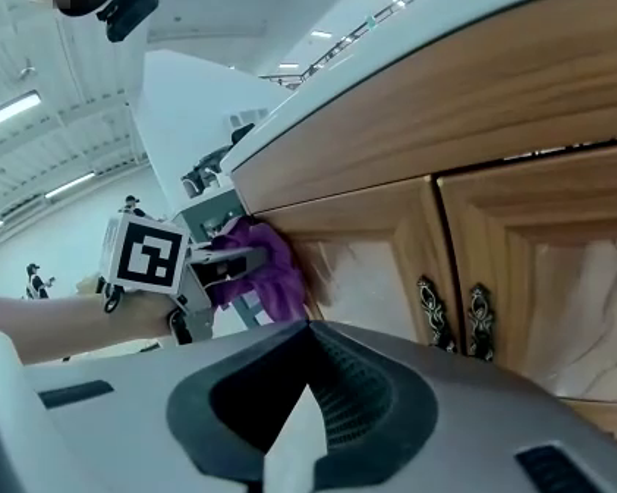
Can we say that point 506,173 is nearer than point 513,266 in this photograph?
Yes

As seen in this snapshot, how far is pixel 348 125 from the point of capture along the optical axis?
0.144m

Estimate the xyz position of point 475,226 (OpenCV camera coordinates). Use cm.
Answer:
(10.4, -1.0, 11.8)

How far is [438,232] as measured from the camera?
140 mm

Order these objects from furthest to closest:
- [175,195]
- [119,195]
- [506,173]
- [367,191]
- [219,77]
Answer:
[119,195], [219,77], [175,195], [367,191], [506,173]

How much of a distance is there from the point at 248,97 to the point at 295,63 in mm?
2553

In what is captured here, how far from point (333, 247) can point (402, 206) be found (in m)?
0.111

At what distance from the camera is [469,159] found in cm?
10.1

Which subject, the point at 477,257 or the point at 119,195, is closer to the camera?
the point at 477,257

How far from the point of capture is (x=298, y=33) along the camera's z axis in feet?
13.075

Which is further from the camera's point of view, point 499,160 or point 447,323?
point 447,323

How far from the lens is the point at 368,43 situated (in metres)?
0.098

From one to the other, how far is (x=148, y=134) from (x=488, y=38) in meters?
3.396

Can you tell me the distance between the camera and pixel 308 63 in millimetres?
4867

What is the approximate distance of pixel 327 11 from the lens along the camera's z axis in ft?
11.426

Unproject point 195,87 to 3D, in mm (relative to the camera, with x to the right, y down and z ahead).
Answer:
(-1847, -2495, 2777)

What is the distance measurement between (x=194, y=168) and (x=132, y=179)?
2891 millimetres

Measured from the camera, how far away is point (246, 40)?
381.9 cm

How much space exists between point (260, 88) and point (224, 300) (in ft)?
15.649

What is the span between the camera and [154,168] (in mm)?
2387

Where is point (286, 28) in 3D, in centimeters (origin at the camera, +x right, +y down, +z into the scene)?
(-56.2, -518.7, 381.0)

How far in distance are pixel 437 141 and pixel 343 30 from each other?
6835mm

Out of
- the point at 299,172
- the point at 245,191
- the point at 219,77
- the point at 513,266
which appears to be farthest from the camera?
the point at 219,77
